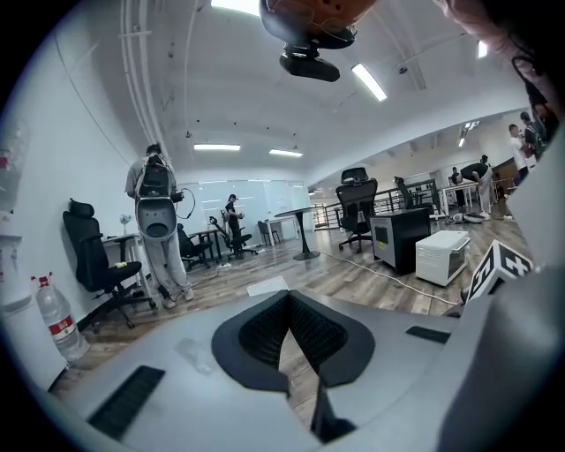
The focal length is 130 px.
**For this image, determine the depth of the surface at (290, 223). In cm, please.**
The depth is 513.9 centimetres.

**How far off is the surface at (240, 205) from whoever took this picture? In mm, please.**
Its depth is about 4241 millimetres.

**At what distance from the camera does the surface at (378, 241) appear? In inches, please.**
It's roughly 41.4 inches from the lens.

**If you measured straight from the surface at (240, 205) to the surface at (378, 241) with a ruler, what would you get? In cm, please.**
roughly 403.2 centimetres

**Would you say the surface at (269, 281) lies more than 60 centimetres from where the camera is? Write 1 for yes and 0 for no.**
1

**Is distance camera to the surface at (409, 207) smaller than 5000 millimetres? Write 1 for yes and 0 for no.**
1

